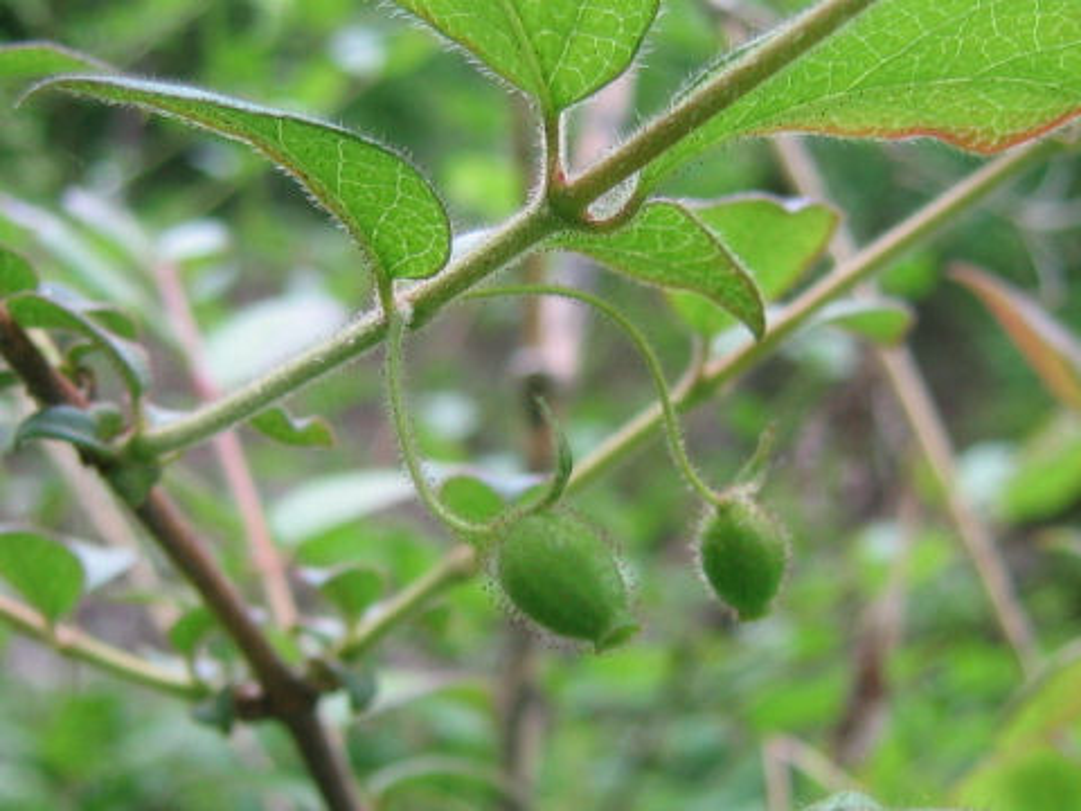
I want to know how far the fuzzy green fruit at (566,580) is from the camera. (in inches) about 4.4 in
I want to know how far the thin brown stem at (926,435) is from the camera. (in inches) about 8.3 in
I want to know how far the green foliage at (314,163) is from the camera. (in inches) about 4.2 in
I want to know how far the green stem at (816,302) is from the camera. (in inches) about 5.7 in
What's the as-the-crow-flies distance from the thin brown stem at (926,435) to the green stem at (816,302) in inches? about 2.7 in
